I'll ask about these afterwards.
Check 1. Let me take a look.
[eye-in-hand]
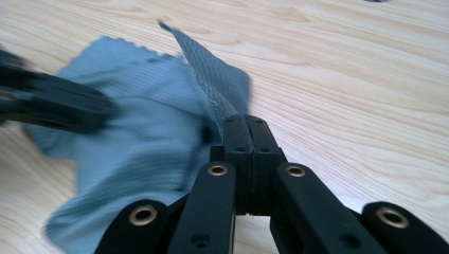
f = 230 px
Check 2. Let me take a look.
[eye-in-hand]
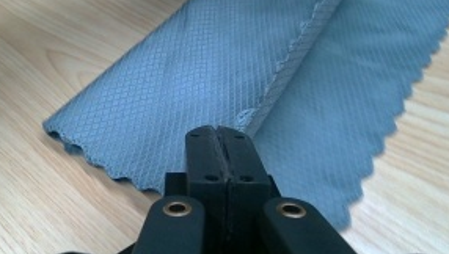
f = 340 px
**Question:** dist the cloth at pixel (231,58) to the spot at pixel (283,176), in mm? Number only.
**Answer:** 75

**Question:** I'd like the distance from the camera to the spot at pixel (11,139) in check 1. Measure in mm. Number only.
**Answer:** 162

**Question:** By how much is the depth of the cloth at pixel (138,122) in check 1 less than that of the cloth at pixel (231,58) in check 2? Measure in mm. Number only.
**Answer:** 40

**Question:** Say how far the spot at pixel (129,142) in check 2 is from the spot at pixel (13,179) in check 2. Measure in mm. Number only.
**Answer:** 54

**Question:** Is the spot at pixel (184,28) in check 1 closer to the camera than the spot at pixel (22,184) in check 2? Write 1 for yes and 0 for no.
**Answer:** 0

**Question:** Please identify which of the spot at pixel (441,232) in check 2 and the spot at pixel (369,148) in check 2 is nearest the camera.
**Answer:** spot at pixel (441,232) in check 2

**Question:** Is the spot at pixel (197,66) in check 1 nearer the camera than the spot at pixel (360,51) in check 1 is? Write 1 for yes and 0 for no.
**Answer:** 1

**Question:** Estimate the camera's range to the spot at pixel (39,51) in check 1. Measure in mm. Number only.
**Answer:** 214

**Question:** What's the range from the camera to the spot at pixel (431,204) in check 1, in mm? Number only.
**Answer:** 132

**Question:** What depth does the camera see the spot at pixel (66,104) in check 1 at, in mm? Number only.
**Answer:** 117

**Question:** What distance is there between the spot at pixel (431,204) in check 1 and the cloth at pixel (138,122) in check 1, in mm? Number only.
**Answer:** 180

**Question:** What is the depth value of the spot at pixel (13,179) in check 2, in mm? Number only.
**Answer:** 136

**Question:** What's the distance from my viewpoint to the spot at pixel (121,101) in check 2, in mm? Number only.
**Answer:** 153

